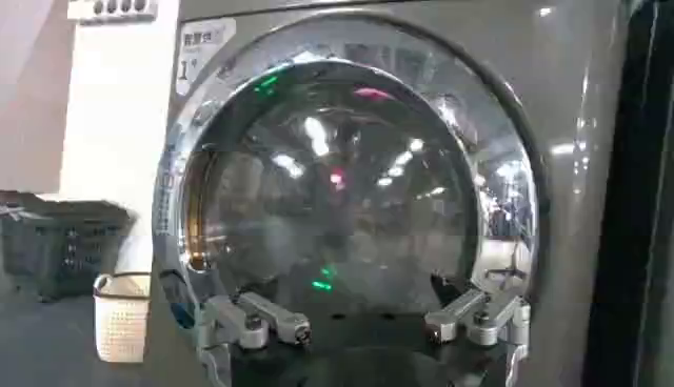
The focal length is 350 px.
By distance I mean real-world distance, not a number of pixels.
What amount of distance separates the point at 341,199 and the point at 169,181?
26.8 centimetres

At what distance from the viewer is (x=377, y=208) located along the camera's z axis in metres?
0.346

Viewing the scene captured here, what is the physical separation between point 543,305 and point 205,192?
1.484 feet

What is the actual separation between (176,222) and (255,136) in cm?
16.4

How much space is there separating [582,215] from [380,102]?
0.837 feet

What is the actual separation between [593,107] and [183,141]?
0.497m

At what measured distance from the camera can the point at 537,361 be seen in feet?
1.218

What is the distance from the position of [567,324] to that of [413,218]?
0.689 feet

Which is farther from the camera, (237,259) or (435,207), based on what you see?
(237,259)

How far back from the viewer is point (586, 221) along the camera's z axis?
0.368 metres

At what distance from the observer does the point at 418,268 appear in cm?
33.9

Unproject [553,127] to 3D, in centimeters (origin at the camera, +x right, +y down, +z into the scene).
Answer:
(23.2, -8.0, 37.9)

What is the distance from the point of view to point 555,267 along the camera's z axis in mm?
370

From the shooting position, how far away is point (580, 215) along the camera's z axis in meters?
0.368

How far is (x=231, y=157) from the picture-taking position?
19.64 inches

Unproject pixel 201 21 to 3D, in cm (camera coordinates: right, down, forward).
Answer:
(-21.3, -27.3, 52.8)

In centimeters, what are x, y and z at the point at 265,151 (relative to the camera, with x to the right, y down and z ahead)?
(-10.5, -6.8, 48.8)

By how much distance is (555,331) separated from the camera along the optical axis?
0.370m

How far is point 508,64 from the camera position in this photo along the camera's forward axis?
39.6 cm
